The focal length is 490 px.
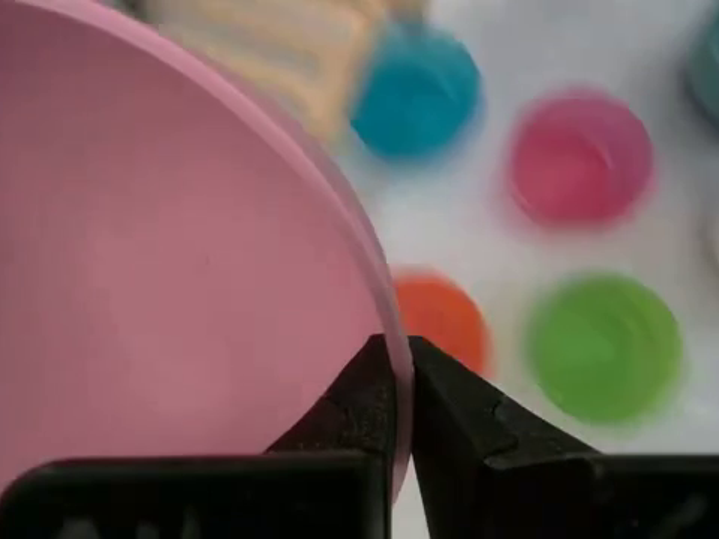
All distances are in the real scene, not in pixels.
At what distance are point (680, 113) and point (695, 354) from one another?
22.0cm

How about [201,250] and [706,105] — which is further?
[706,105]

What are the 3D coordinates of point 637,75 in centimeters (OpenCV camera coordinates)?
(26.0, -18.2, 45.5)

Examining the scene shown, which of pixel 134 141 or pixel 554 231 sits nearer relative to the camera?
pixel 134 141

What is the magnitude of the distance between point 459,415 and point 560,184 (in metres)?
0.407

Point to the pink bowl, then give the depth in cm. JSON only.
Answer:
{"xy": [96, 270], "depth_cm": 13.8}

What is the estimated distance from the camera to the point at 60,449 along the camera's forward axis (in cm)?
14.2

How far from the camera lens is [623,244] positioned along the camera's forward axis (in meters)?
0.427

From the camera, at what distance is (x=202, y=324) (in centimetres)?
13.9

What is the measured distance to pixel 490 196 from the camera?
0.438 meters

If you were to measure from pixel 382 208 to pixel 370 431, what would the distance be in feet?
1.254

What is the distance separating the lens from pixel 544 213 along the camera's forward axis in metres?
0.426

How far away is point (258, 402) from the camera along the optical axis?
136 mm

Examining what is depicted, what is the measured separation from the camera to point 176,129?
0.360ft

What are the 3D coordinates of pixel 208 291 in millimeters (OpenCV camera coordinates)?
(-42, 6, 134)

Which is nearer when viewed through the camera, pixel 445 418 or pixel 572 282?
pixel 445 418

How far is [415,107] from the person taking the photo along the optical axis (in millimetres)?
440

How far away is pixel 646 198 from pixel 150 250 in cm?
43.8
